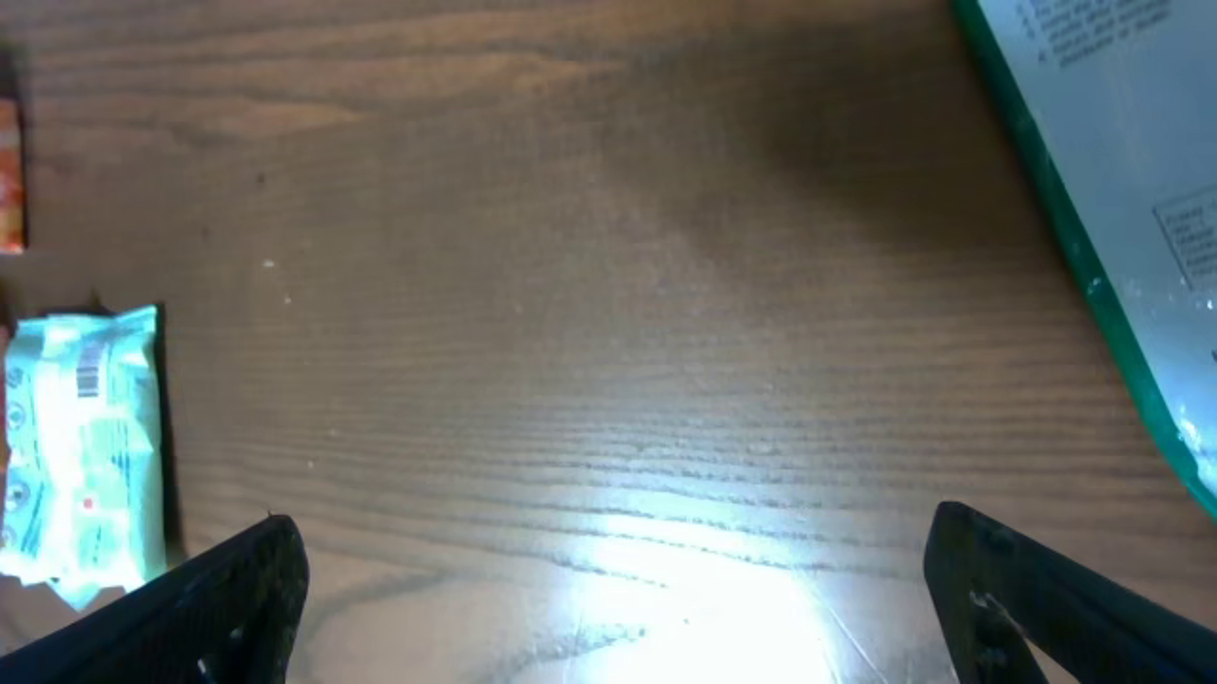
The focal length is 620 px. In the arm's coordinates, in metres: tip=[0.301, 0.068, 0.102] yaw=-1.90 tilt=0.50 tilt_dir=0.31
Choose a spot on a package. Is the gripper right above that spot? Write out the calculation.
Package: pixel (82, 540)
Going straight down, the gripper lands at: (711, 434)
Offset right in the picture ≈ -0.272 m
Offset up in the picture ≈ -0.062 m
Picture right, in the arm's axes = (cos(yaw), sin(yaw)) = (cos(-1.90), sin(-1.90)) = (-0.323, -0.946)
Picture up, in the arm's axes = (-sin(yaw), cos(yaw)) = (0.946, -0.323)
Move = offset right * picture right + offset up * picture up = -0.272 * (-0.323, -0.946) + (-0.062) * (0.946, -0.323) = (0.029, 0.277) m
Goal = tip + move = (0.301, 0.068) + (0.029, 0.277) = (0.330, 0.345) m
Length of the move = sqrt(0.029^2 + 0.277^2) = 0.279 m
Lined up (within 0.02 m)? 0.279 >= 0.02, so no
